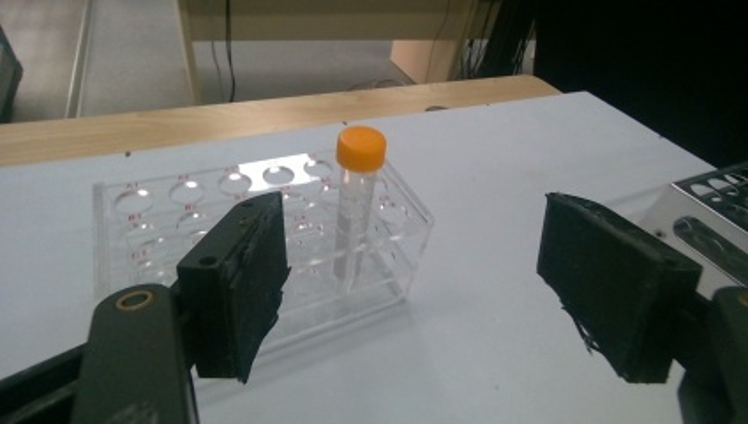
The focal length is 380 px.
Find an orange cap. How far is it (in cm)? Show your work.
Position in the image: (362, 142)
Edges: (337, 149), (385, 149)
Apparent size = 385 − 337 = 48 px
True size ≈ 2.0 cm
Depth = focal length × true size ÷ apparent size = 380 × 2.0 ÷ 48 = 15.8 cm
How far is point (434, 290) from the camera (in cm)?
26.2
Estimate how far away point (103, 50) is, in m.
1.890
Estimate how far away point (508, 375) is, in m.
0.224
